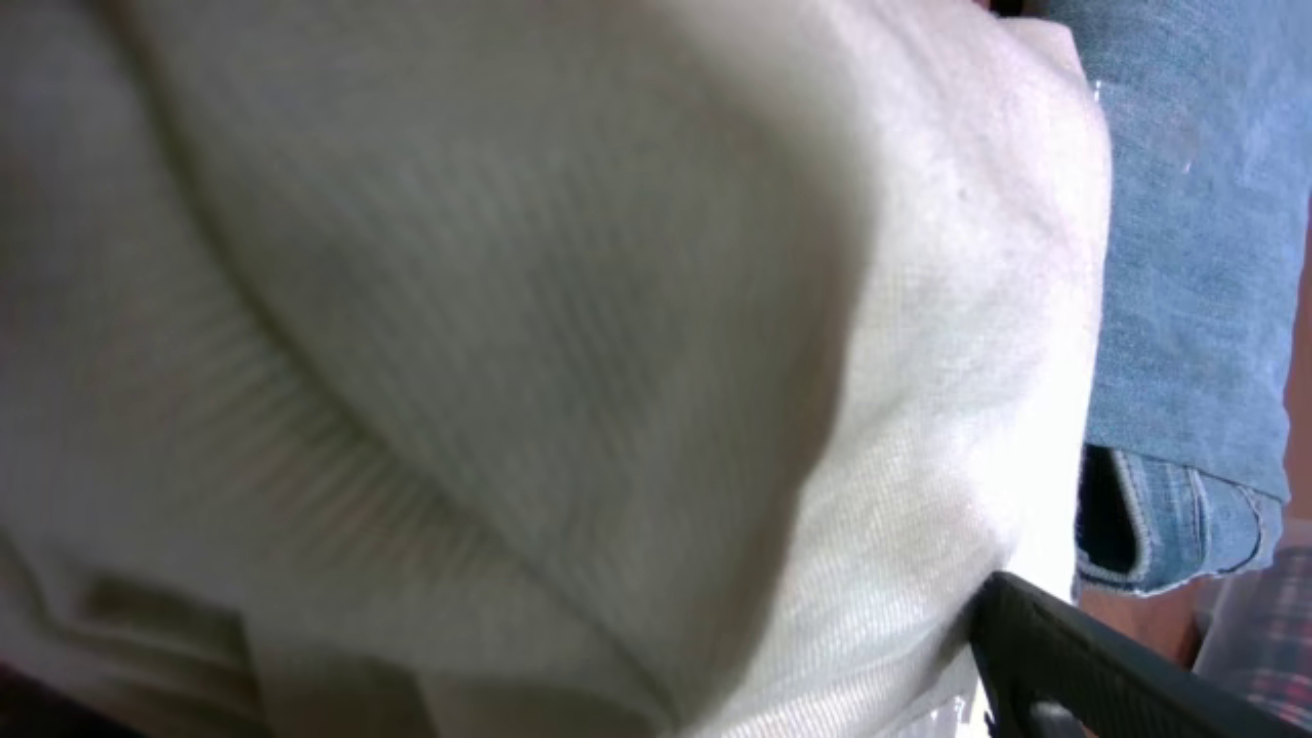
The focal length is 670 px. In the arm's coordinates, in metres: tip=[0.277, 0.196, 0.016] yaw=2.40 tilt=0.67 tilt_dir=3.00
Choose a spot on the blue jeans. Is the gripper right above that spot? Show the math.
Blue jeans: at (1196, 62)
Spot straight below the gripper: (651, 606)
Error right in the image: about 0.167 m
Error up in the image: about 0.109 m
Image right, in the arm's axes = (cos(yaw), sin(yaw)) = (cos(2.40), sin(2.40)) = (-0.737, 0.675)
Image up, in the arm's axes = (-sin(yaw), cos(yaw)) = (-0.675, -0.737)
Move = error right * image right + error up * image up = 0.167 * (-0.737, 0.675) + 0.109 * (-0.675, -0.737) = (-0.197, 0.032) m
Target = tip + move = (0.277, 0.196) + (-0.197, 0.032) = (0.080, 0.228) m
Length of the move = sqrt((-0.197)^2 + 0.032^2) = 0.200 m
Lined up (within 0.02 m)? 0.200 >= 0.02, so no
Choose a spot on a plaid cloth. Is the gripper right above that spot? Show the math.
Plaid cloth: at (1267, 669)
Spot straight below the gripper: (651, 606)
Error right in the image: about 0.386 m
Error up in the image: about -0.136 m
Image right, in the arm's axes = (cos(yaw), sin(yaw)) = (cos(2.40), sin(2.40)) = (-0.737, 0.675)
Image up, in the arm's axes = (-sin(yaw), cos(yaw)) = (-0.675, -0.737)
Move = error right * image right + error up * image up = 0.386 * (-0.737, 0.675) + (-0.136) * (-0.675, -0.737) = (-0.193, 0.361) m
Target = tip + move = (0.277, 0.196) + (-0.193, 0.361) = (0.084, 0.557) m
Length of the move = sqrt((-0.193)^2 + 0.361^2) = 0.409 m
Lined up (within 0.02 m)? 0.409 >= 0.02, so no
